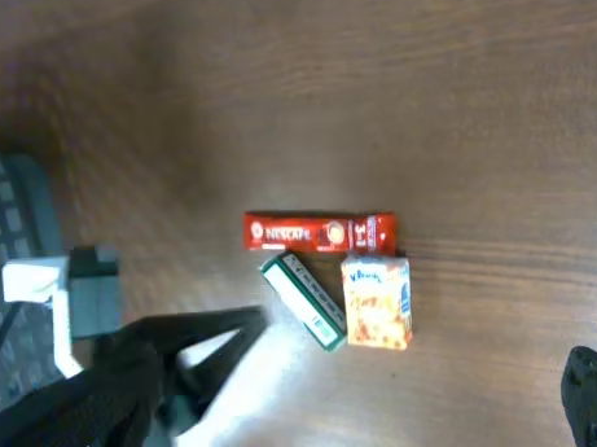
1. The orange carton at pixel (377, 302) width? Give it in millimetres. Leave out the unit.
55
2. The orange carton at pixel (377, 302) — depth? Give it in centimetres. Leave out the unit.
34.3
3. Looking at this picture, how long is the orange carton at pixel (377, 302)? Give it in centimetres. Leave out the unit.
7.9
